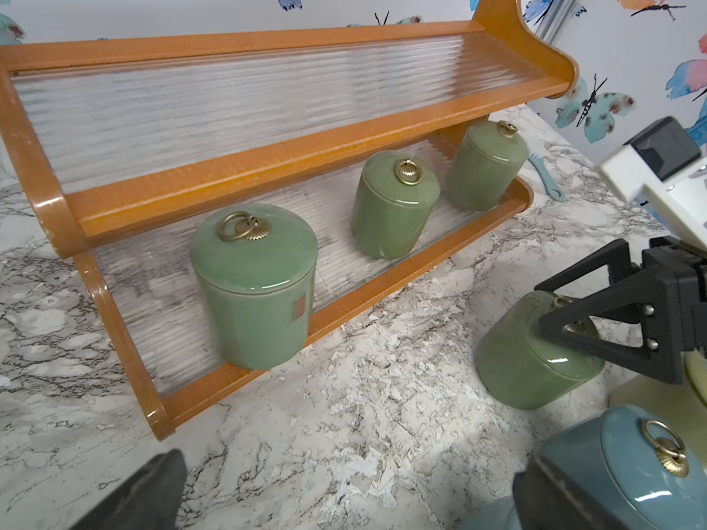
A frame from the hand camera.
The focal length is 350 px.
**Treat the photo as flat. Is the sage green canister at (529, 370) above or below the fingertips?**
above

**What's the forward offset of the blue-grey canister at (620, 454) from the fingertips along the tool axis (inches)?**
4 inches

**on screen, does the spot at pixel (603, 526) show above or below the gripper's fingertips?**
below

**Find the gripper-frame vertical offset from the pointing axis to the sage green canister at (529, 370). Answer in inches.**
4 inches down

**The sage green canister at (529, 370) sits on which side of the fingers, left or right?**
right

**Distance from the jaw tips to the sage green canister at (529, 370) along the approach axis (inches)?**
6 inches

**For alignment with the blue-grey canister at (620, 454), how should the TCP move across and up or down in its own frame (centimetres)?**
18 centimetres to the right / 12 centimetres down

